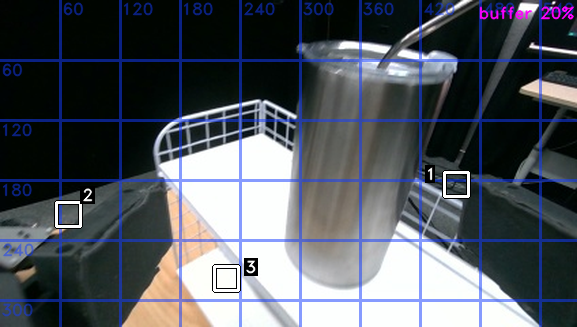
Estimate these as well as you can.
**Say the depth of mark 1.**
roughly 184.8 cm

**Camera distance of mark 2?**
roughly 136.6 cm

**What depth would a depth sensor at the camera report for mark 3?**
roughly 44.1 cm

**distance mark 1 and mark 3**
roughly 181.8 cm

